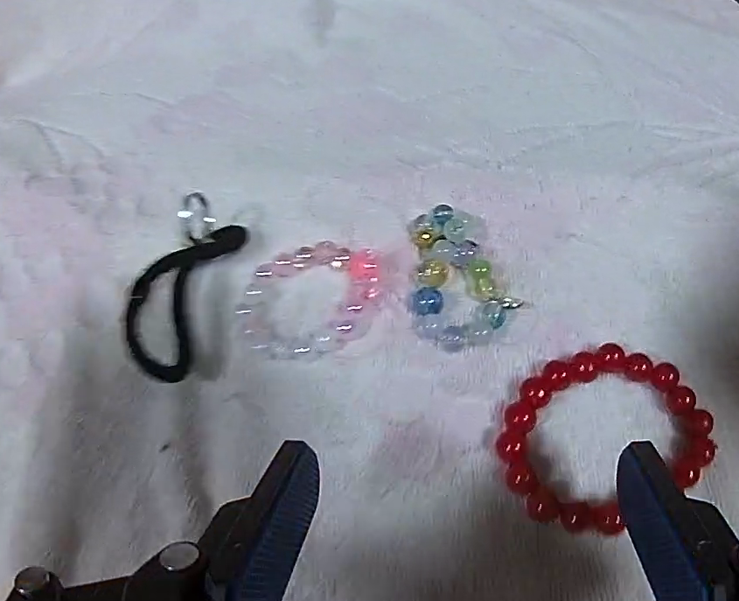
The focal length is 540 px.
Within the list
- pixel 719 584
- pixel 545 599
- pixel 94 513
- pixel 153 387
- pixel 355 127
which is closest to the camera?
pixel 719 584

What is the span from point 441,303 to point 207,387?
8.0 cm

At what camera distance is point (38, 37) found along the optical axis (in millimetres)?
370

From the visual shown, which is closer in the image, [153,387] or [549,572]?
[549,572]

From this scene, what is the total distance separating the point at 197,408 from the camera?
6.36 inches

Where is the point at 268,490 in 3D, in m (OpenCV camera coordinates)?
(-0.020, 0.036, 0.097)

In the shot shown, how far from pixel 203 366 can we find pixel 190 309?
0.079 feet

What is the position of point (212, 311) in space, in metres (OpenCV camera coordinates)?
(-0.055, 0.004, 0.182)

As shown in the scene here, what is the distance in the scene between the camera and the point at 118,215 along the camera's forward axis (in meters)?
0.211

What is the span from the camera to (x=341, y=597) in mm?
123

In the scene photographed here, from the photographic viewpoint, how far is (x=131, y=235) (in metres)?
0.204

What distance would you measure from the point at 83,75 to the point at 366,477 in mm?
348

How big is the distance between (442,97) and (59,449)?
8.89 inches

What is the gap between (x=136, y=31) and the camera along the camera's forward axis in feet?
1.179

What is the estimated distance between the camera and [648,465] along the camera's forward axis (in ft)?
0.304

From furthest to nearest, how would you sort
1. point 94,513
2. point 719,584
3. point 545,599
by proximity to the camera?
point 94,513, point 545,599, point 719,584

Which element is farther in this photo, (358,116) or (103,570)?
(358,116)

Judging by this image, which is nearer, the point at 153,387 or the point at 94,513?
the point at 94,513

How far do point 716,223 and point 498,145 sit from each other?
0.329ft

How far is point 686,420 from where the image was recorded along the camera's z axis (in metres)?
0.139

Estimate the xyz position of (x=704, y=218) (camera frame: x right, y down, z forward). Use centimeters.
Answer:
(13.7, -3.5, 19.0)

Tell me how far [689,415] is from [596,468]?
0.115 ft

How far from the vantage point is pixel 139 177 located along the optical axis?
227mm
